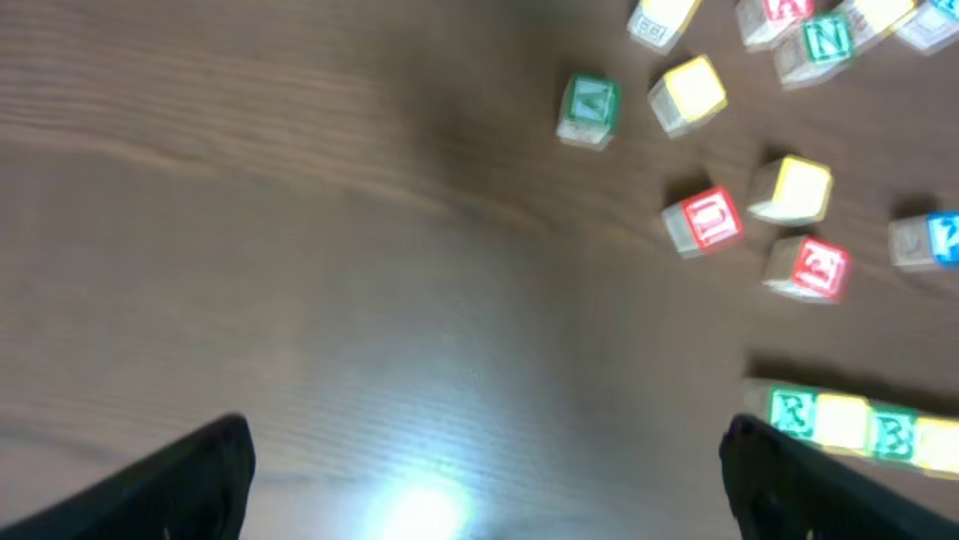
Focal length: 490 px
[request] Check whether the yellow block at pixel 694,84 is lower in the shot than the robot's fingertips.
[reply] No.
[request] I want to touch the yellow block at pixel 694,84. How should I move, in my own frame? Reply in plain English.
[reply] 13 centimeters right, 4 centimeters up and 25 centimeters forward from the fingertips.
